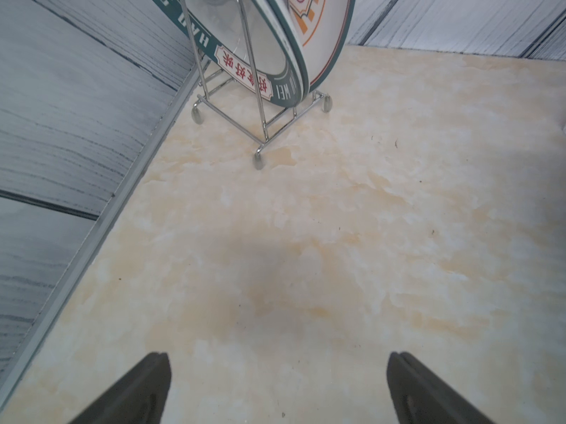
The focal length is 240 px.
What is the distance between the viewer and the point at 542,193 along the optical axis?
245 millimetres

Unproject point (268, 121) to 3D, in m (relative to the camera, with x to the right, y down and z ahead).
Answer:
(-0.019, -0.104, 0.296)

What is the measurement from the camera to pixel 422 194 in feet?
0.808

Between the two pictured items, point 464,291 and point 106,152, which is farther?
point 106,152

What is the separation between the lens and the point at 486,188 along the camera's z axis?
0.816 ft

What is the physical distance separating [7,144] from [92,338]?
7.32 inches

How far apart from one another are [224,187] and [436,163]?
227mm

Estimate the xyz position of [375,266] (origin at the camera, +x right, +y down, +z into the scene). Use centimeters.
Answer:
(8.0, 4.5, 21.2)

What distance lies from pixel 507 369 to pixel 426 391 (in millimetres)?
171

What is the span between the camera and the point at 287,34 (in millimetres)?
145

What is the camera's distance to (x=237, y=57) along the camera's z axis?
24.2 centimetres

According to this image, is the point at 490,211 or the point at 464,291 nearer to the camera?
the point at 464,291

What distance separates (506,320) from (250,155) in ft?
0.873

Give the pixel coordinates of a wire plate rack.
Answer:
[264,127]

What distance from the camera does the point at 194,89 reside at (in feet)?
1.091

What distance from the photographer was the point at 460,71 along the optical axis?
1.101ft

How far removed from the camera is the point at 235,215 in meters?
0.238

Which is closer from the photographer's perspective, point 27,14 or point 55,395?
point 55,395

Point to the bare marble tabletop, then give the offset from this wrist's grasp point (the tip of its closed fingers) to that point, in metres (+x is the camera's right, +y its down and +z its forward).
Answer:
(328, 239), offset (0.047, -0.030, 0.132)
